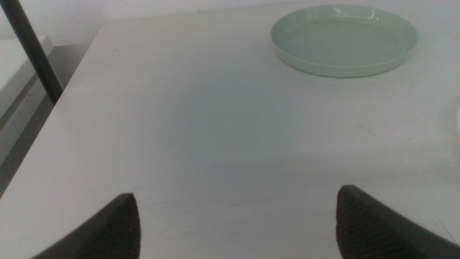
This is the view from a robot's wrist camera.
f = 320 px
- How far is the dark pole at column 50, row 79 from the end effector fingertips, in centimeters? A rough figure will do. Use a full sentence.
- From the fingertips, the distance to the dark pole at column 50, row 79 comes to 39 cm.
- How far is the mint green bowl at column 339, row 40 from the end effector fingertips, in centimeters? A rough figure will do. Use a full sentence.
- From the fingertips, the distance to the mint green bowl at column 339, row 40 comes to 39 cm.
